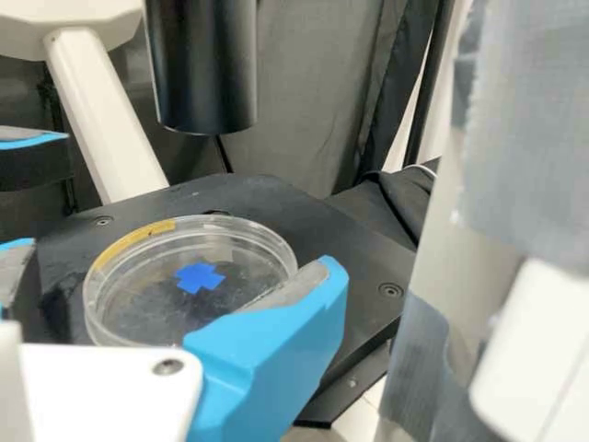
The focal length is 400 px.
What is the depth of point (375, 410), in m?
0.162
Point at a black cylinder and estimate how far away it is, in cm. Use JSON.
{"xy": [201, 40], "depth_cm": 15.5}
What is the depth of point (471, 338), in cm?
8.7
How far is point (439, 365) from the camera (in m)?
0.100
